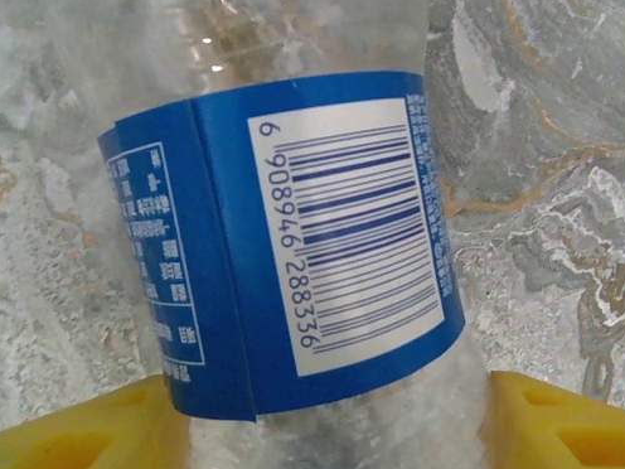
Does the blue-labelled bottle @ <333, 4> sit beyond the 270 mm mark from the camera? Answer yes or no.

no

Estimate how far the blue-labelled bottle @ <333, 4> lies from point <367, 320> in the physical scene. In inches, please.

3.5

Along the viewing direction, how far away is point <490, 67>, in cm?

13.2

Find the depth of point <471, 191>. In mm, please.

133

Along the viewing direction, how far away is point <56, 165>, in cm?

11.0

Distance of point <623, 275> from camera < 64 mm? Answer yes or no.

no

